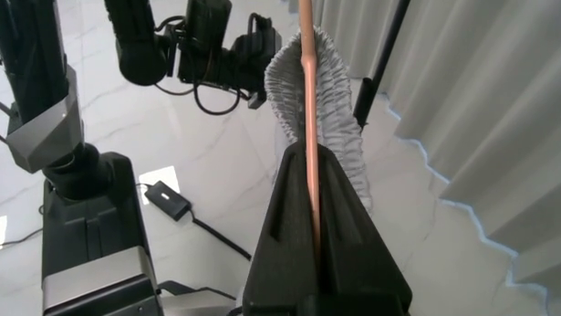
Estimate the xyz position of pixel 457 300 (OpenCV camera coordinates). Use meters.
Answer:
(0.676, 0.543, 1.117)

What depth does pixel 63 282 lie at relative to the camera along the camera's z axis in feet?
1.479

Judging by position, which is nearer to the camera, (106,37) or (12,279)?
(12,279)

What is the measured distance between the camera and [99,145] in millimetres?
1510

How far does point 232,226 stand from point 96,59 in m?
1.509

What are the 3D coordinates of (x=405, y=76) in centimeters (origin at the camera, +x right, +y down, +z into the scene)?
(60.7, -40.0, 143.6)

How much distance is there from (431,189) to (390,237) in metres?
0.349

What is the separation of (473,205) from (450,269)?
331mm

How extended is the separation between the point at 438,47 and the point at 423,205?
68.6 centimetres

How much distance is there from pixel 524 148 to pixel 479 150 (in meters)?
0.163

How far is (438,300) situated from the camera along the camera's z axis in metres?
1.112

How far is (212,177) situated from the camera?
1.440 meters

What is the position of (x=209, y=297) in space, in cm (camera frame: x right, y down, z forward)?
(-22.0, 42.7, 90.5)

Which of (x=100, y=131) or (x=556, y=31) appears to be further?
(x=100, y=131)

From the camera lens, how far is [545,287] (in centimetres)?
110.4

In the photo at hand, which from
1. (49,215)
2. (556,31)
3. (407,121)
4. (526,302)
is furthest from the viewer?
(407,121)

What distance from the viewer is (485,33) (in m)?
1.042

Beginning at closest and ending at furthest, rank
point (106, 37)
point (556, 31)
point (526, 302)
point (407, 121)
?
point (556, 31)
point (526, 302)
point (407, 121)
point (106, 37)

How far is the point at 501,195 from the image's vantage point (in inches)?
46.26

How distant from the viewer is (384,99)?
5.610ft

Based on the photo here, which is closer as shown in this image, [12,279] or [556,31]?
[556,31]

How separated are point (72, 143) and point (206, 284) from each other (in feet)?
2.878

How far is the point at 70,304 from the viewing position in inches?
17.10
